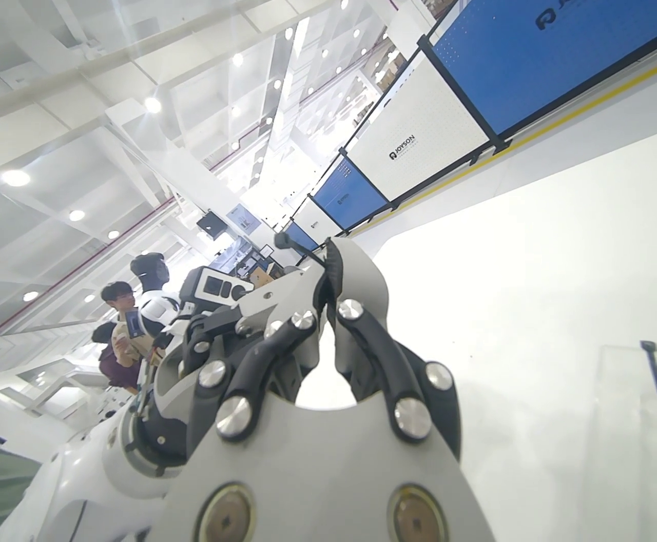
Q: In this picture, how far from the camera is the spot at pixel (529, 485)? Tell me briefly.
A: Measured from the camera, the spot at pixel (529, 485) is 15.2 centimeters away.
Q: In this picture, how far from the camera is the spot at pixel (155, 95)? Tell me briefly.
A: Measured from the camera, the spot at pixel (155, 95) is 431.1 centimeters away.
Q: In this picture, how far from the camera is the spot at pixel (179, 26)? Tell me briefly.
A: Measured from the camera, the spot at pixel (179, 26) is 427.0 centimeters away.
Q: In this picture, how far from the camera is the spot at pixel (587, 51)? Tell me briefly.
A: Measured from the camera, the spot at pixel (587, 51) is 142.4 centimeters away.
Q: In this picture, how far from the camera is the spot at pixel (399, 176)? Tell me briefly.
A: Measured from the camera, the spot at pixel (399, 176) is 276.2 centimeters away.
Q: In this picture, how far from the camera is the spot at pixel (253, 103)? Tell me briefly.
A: Measured from the camera, the spot at pixel (253, 103) is 629.5 centimeters away.
